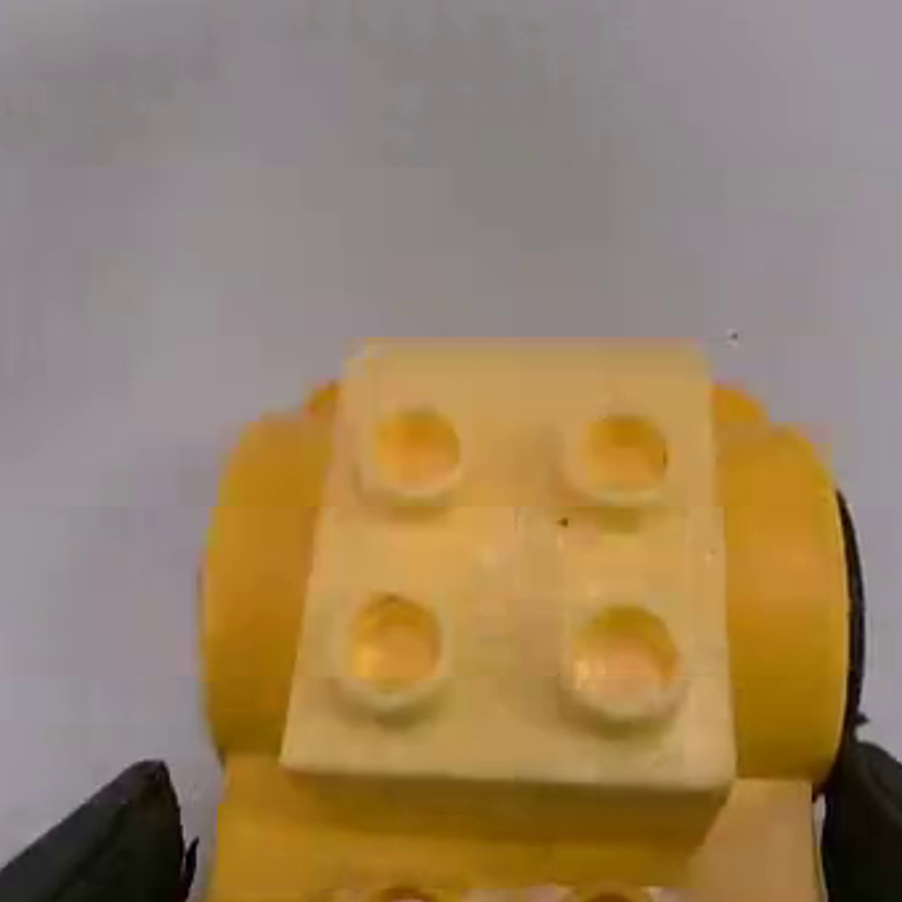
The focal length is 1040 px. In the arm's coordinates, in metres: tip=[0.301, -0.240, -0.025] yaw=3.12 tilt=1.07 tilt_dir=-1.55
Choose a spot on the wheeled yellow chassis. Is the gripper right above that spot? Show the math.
Wheeled yellow chassis: pixel (789, 611)
Where the gripper would land: (500, 807)
Error right in the image ≈ 0.025 m
Error up in the image ≈ 0.010 m
Image right, in the arm's axes = (cos(yaw), sin(yaw)) = (cos(3.12), sin(3.12)) = (-1.000, 0.022)
Image up, in the arm's axes = (-sin(yaw), cos(yaw)) = (-0.022, -1.000)
Move = error right × image right + error up × image up = 0.025 × (-1.000, 0.022) + 0.010 × (-0.022, -1.000) = (-0.025, -0.009) m
New position = tip + move = (0.301, -0.240) + (-0.025, -0.009) = (0.276, -0.249) m
Distance to move = √((-0.025)² + (-0.009)²) = 0.027 m
Lined up (within 0.02 m)? 0.027 ≥ 0.02, so no
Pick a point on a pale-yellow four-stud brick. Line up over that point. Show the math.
Pale-yellow four-stud brick: pixel (518, 481)
Where the gripper would land: (500, 807)
Error right in the image ≈ 0.005 m
Error up in the image ≈ 0.016 m
Image right, in the arm's axes = (cos(yaw), sin(yaw)) = (cos(3.12), sin(3.12)) = (-1.000, 0.022)
Image up, in the arm's axes = (-sin(yaw), cos(yaw)) = (-0.022, -1.000)
Move = error right × image right + error up × image up = 0.005 × (-1.000, 0.022) + 0.016 × (-0.022, -1.000) = (-0.005, -0.016) m
New position = tip + move = (0.301, -0.240) + (-0.005, -0.016) = (0.296, -0.256) m
Distance to move = √((-0.005)² + (-0.016)²) = 0.017 m
Already lined up (within 0.02 m)? 0.017 < 0.02, so yes
